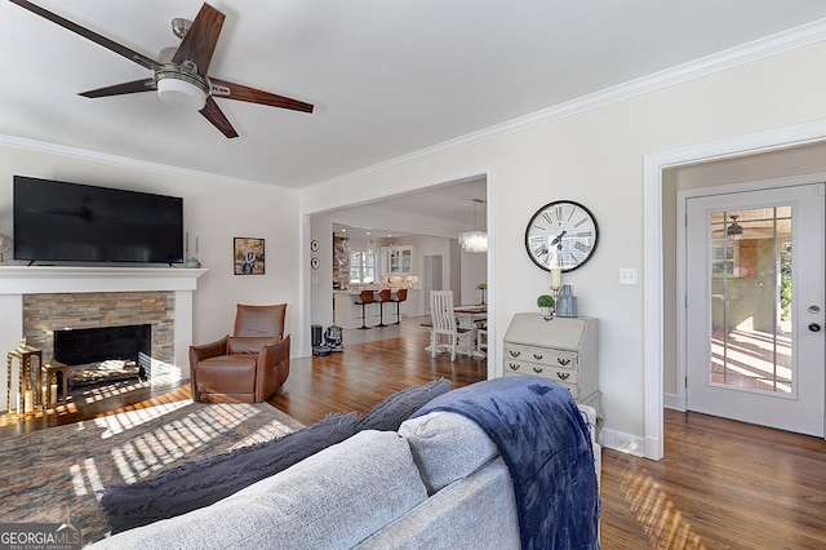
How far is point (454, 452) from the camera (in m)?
1.048
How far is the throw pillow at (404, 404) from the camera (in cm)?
136.0
